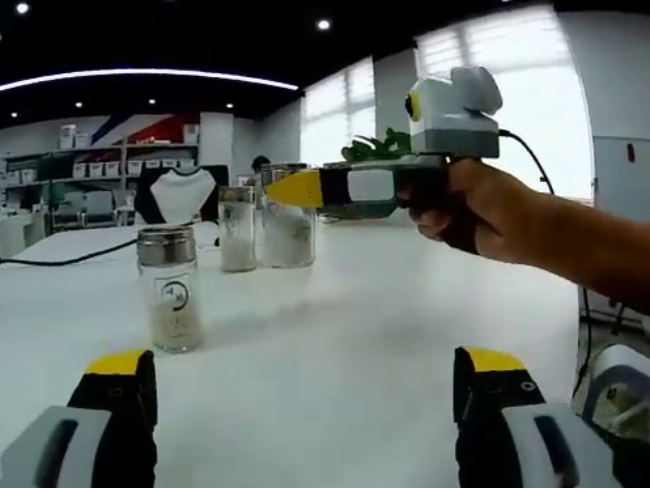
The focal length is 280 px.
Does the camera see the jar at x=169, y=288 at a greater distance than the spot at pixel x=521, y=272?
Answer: nope
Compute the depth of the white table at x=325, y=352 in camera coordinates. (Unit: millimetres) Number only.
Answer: 189
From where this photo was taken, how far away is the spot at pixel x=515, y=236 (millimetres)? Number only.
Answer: 159
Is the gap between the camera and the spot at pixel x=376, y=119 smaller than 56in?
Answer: nope
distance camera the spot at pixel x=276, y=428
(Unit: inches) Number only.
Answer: 4.5
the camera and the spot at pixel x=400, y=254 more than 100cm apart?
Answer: nope
